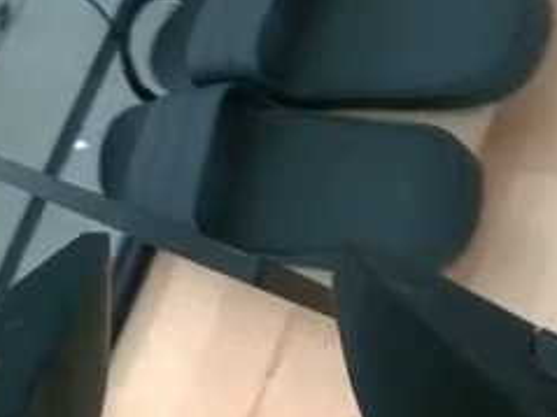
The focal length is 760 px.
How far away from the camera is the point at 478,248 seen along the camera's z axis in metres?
0.423

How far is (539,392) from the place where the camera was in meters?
0.068

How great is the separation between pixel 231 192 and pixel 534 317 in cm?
16.3

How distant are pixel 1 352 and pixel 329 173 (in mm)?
336

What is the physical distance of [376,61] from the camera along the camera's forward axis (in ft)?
1.316

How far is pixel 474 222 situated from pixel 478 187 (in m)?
0.016

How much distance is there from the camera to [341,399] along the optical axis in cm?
43.3

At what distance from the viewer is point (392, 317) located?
0.296 ft

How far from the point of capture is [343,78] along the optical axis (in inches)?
16.05

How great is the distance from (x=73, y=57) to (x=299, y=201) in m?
1.695

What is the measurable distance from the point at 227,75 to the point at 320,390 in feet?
0.602

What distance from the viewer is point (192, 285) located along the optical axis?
0.506 metres

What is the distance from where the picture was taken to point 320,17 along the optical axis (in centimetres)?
42.6

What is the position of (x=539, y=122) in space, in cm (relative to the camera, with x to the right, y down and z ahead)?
(13.8, -4.7, 42.8)

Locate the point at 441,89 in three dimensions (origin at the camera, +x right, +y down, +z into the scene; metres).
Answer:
(0.077, -0.058, 0.376)

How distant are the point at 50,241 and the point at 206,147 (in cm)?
149.1

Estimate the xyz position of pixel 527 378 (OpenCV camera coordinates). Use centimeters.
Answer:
(2.1, 1.4, 7.0)

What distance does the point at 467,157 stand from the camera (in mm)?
365
